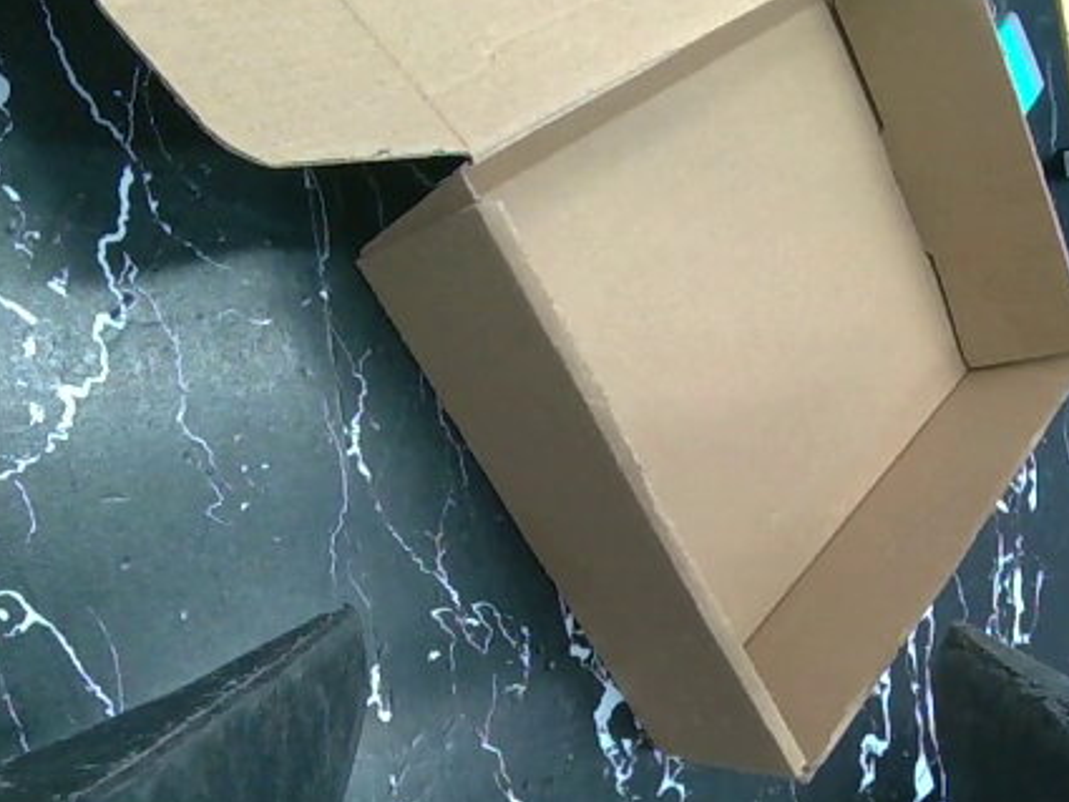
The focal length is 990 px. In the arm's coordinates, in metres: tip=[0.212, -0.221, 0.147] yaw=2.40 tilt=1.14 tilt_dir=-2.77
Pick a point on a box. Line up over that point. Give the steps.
Box: at (738, 310)
Spot straight below the gripper: (278, 624)
Error right in the picture ≈ 0.163 m
Error up in the picture ≈ 0.112 m
Picture right, in the arm's axes = (cos(yaw), sin(yaw)) = (cos(2.40), sin(2.40)) = (-0.737, 0.675)
Picture up, in the arm's axes = (-sin(yaw), cos(yaw)) = (-0.675, -0.737)
Move = error right × picture right + error up × picture up = 0.163 × (-0.737, 0.675) + 0.112 × (-0.675, -0.737) = (-0.196, 0.027) m
Goal = tip + move = (0.212, -0.221) + (-0.196, 0.027) = (0.016, -0.194) m
Distance to move = √((-0.196)² + 0.027²) = 0.198 m
Lined up before moving (within 0.02 m)? 0.198 ≥ 0.02, so no
